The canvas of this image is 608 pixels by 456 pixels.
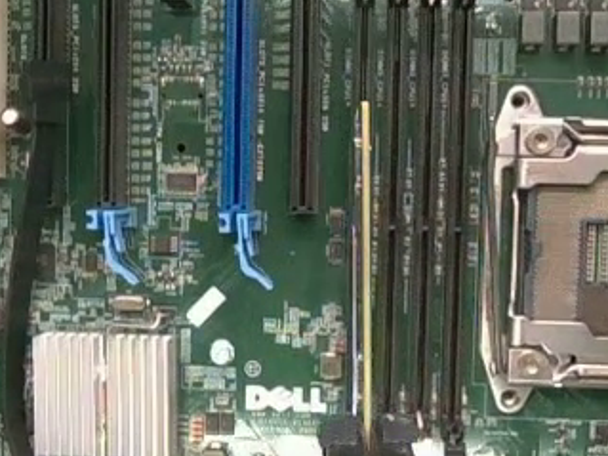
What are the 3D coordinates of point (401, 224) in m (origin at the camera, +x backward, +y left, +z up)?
(-0.236, -0.031, 0.001)

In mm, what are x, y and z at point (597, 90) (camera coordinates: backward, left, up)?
(-230, -91, 43)

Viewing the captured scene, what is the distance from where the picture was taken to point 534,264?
0.763ft

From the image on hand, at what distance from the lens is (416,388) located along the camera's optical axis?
23.7cm

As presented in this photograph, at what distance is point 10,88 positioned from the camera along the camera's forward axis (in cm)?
24.3

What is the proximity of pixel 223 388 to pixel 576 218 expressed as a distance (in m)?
0.12

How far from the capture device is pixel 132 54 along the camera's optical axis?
9.47 inches

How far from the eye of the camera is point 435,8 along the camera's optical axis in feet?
0.75

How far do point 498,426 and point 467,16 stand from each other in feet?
0.43

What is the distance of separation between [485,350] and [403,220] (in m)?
0.05

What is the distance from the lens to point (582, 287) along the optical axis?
0.23 m

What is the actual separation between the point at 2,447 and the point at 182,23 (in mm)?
152

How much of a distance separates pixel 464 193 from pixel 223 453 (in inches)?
4.48

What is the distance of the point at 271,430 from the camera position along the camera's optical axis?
0.24 m

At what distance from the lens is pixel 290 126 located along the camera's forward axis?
0.24m

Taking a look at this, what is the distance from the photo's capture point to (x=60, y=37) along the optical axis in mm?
238

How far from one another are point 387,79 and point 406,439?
4.88 inches

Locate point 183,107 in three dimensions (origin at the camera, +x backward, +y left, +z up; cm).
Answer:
(-24.1, 3.8, 3.8)
